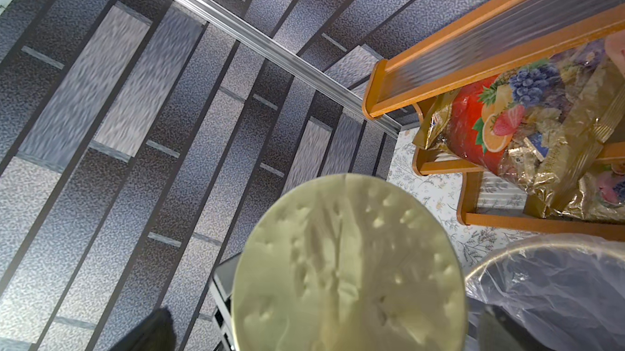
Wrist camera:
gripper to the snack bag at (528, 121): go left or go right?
Going by the photo, right.
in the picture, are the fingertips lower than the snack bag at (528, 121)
Yes.
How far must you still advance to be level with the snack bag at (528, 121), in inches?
Around 11 inches to go.
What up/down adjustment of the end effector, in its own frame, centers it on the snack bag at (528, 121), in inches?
Go 2 inches down.
